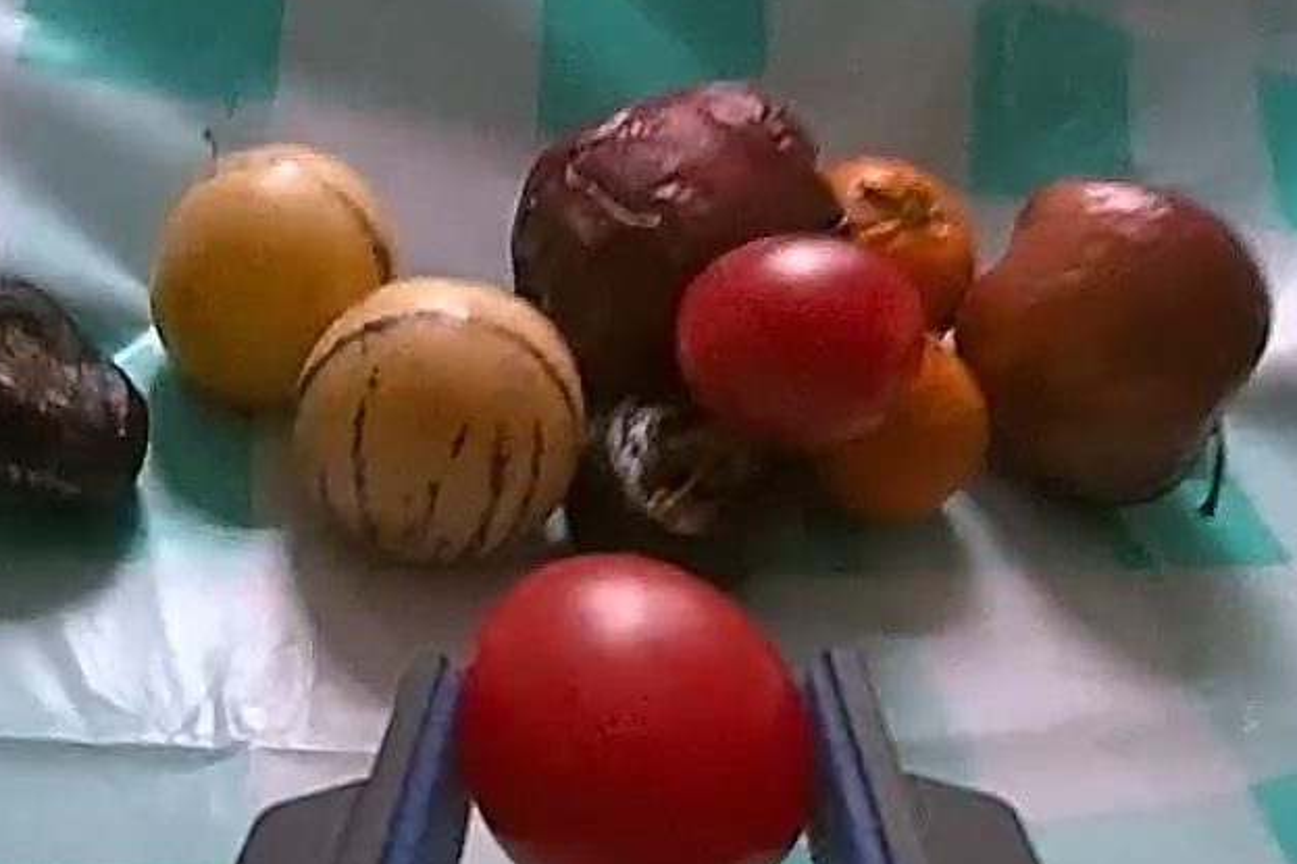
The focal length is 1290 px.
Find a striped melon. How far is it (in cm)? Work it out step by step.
Position in the image: (436, 427)
Edges: (296, 397), (583, 449)
Apparent size = sqrt((583 - 296)^2 + (449 - 397)^2) = 292 px
Actual size: about 4.4 cm
Depth = focal length * actual size / apparent size = 1290 * 4.4 / 292 = 19.4 cm
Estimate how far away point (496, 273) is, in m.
0.265
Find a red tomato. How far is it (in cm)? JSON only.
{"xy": [633, 733], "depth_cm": 10.7}
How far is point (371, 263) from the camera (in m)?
0.216
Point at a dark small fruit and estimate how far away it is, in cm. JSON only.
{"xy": [26, 396], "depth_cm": 17.9}
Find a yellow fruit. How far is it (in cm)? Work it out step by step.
Position in the image: (265, 271)
Edges: (175, 368), (347, 165)
Apparent size = sqrt((347 - 175)^2 + (368 - 165)^2) = 266 px
Actual size: about 4.6 cm
Depth = focal length * actual size / apparent size = 1290 * 4.6 / 266 = 22.3 cm
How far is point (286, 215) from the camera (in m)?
0.207
